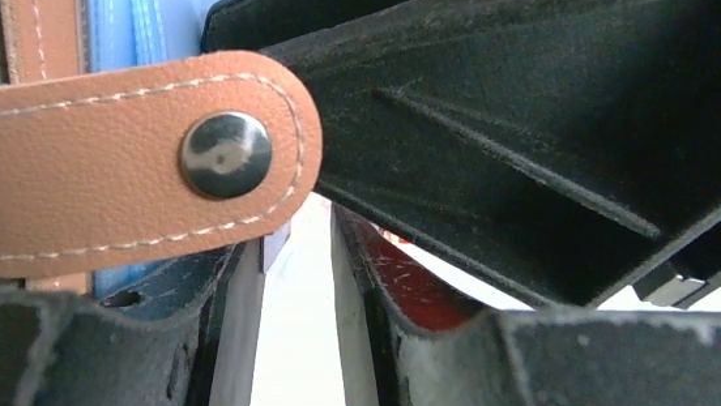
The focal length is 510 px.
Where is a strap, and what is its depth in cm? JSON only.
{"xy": [63, 171], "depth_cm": 6.1}
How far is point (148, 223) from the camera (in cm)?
6.5
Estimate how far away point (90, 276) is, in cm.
8.5
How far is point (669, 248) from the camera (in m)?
0.084
